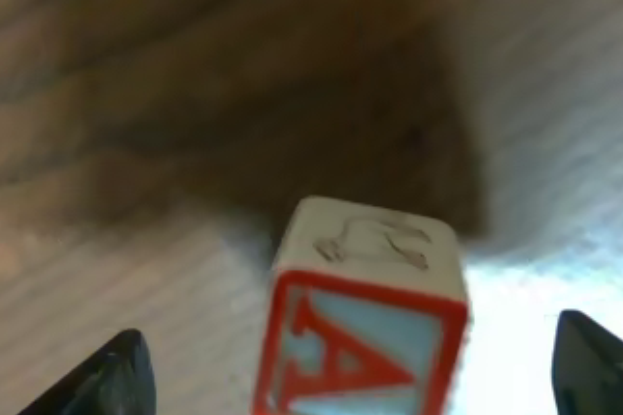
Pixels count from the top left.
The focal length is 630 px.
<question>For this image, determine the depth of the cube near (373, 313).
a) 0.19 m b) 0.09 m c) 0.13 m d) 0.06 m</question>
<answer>b) 0.09 m</answer>
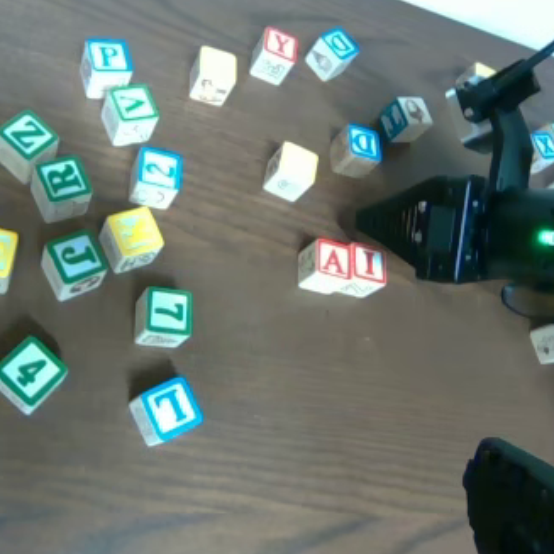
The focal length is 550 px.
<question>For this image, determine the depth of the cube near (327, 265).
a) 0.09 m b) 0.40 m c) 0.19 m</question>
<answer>b) 0.40 m</answer>
